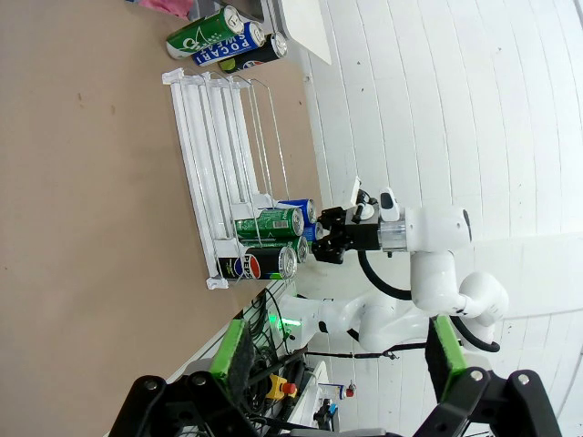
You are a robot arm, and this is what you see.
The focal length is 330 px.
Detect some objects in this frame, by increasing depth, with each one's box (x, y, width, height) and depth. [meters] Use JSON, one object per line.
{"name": "green soda can", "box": [167, 5, 77, 54], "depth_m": 0.450}
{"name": "blue soda can", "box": [192, 21, 74, 45], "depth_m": 0.533}
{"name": "black soda can", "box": [219, 246, 79, 33], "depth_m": 0.534}
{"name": "black soda can", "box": [220, 32, 67, 42], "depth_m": 0.574}
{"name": "white wire rack", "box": [162, 68, 127, 222], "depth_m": 0.581}
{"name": "green soda can", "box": [235, 208, 69, 31], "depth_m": 0.591}
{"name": "green soda can", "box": [241, 236, 68, 27], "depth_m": 0.600}
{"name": "blue soda can", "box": [276, 198, 41, 27], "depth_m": 0.646}
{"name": "blue soda can", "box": [302, 222, 21, 22], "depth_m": 0.673}

